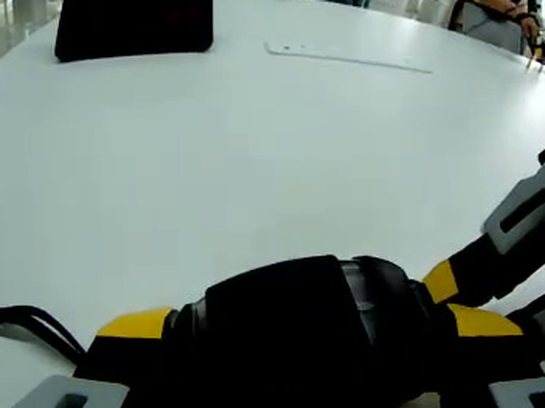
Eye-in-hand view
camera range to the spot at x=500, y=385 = 5.6 centimetres
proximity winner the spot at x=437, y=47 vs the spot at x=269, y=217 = the spot at x=269, y=217
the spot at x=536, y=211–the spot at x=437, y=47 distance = 80.2 centimetres
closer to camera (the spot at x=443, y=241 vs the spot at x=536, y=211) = the spot at x=536, y=211
